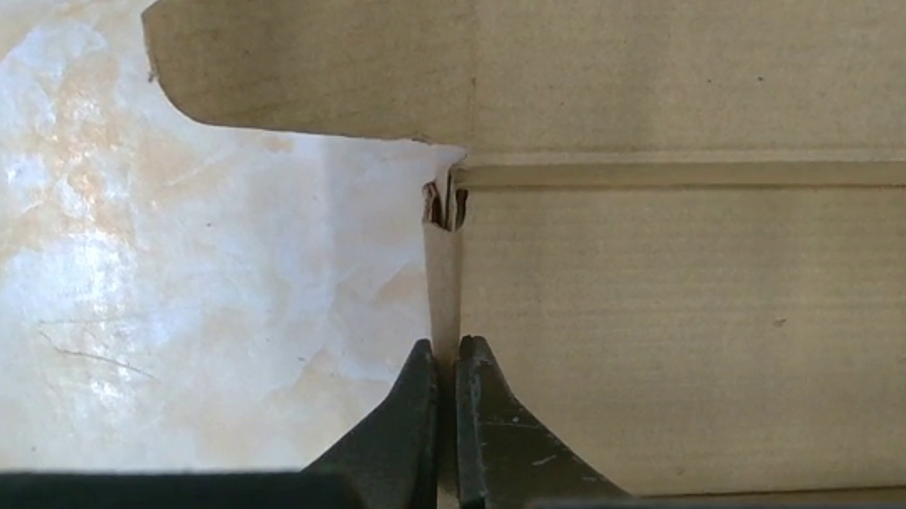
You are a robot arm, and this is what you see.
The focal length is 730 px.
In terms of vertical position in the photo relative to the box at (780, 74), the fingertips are further down.
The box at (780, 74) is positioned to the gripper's right.
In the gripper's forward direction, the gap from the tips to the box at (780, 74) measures 0.8in.
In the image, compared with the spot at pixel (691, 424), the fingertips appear higher.
